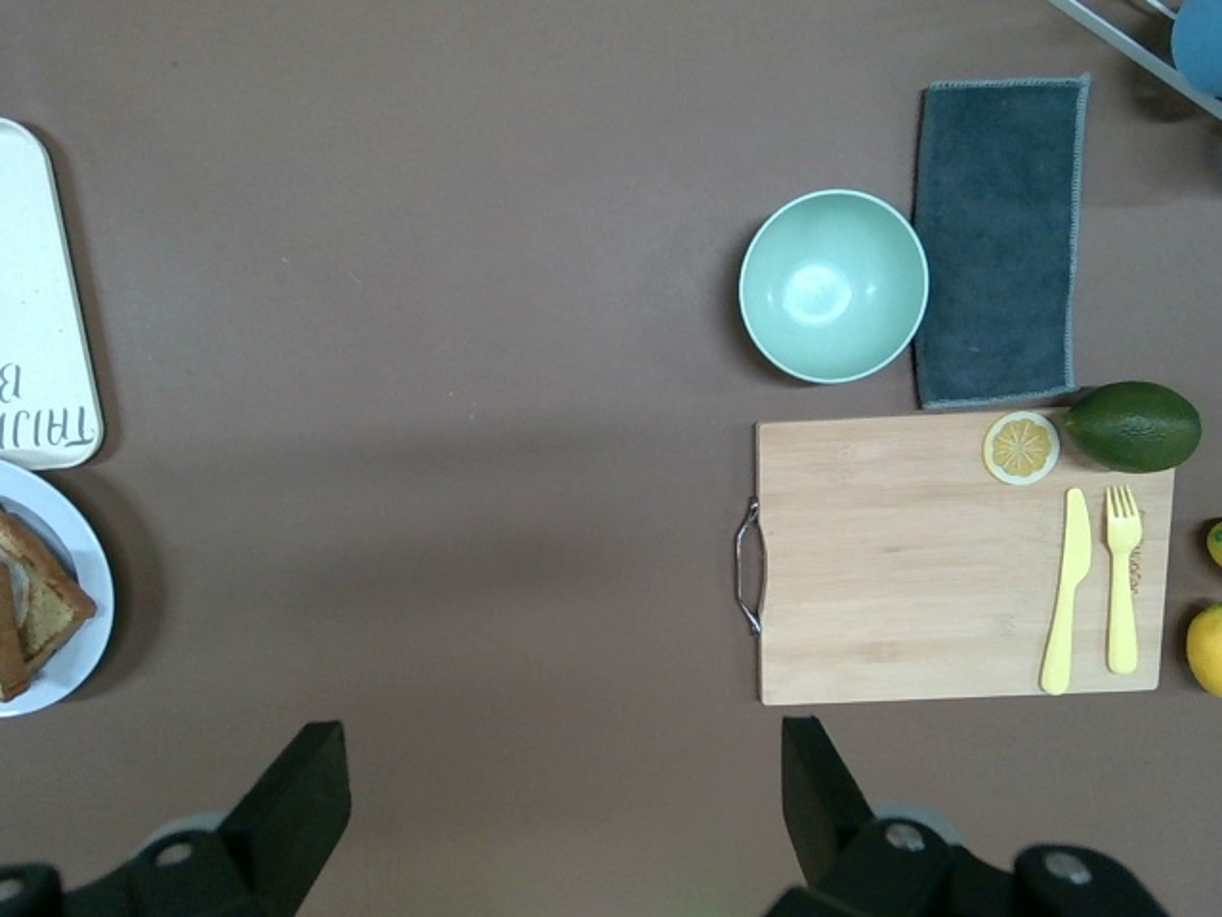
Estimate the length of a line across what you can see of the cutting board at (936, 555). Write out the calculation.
Physical size ≈ 32.2 cm
Endpoints: (767, 562), (1167, 547)
Size in pixels = √((1167 - 767)² + (562 - 547)²) = 400 px
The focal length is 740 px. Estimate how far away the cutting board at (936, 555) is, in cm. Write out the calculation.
Distance = focal length × physical size / size in pixels = 740 × 32.2 / 400 = 59.6 cm
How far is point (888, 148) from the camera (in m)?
0.551
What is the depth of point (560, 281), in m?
0.570
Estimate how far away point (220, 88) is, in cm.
54.9
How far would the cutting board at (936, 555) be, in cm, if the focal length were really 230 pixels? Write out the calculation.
Distance = focal length × physical size / size in pixels = 230 × 32.2 / 400 = 18.5 cm
